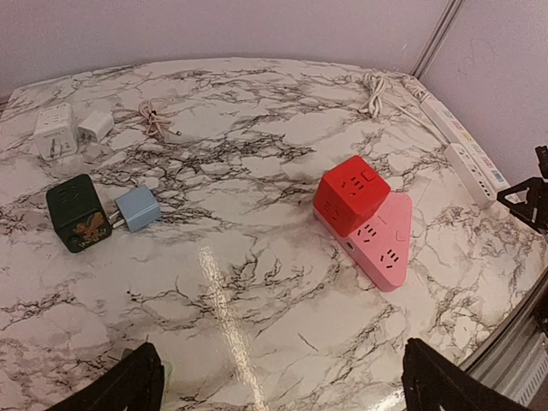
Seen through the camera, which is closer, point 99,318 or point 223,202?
point 99,318

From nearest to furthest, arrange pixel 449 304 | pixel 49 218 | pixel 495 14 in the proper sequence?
pixel 49 218 → pixel 449 304 → pixel 495 14

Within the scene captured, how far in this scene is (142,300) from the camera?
264 mm

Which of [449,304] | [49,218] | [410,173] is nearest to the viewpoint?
[49,218]

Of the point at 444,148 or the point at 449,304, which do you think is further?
the point at 444,148

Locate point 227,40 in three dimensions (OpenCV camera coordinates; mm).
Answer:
(-115, -376, 557)

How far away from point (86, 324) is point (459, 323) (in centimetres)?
46.1

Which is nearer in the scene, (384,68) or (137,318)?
(137,318)

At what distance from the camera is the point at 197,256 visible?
1.011 ft

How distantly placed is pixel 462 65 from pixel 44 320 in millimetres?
1082

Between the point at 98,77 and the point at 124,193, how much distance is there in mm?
340

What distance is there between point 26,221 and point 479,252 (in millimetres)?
690

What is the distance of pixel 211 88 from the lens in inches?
19.43

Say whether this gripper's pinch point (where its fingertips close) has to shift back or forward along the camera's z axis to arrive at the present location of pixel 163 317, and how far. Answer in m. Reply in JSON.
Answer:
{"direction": "forward", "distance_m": 0.168}

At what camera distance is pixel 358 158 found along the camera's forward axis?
0.319 metres

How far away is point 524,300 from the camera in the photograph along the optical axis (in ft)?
1.270

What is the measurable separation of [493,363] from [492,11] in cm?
87.1

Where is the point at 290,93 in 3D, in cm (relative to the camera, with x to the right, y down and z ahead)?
(2.2, -23.3, 54.2)

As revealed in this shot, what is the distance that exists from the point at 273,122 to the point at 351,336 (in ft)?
1.148

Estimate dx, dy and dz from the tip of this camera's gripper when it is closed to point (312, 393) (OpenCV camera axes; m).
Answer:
(0.032, 0.129, 0.157)

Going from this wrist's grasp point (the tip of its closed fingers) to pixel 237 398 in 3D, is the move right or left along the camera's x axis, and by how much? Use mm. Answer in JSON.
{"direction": "left", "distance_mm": 41}

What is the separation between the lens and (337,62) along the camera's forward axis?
2.343ft

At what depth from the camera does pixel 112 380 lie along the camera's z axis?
6.4 cm

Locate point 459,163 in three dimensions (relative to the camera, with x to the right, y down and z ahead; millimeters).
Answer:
(385, -101, 533)

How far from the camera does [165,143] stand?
15.43 inches

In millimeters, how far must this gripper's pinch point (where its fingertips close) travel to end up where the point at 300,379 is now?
201

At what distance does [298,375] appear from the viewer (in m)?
0.259
